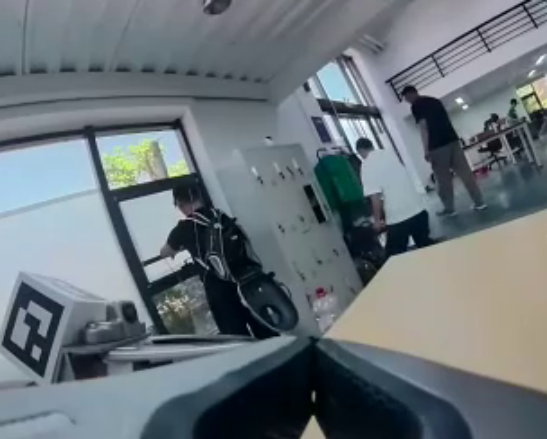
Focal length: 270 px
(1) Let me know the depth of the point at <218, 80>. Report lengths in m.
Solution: 2.87
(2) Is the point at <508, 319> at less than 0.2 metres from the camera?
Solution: No
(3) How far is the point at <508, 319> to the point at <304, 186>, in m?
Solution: 2.36
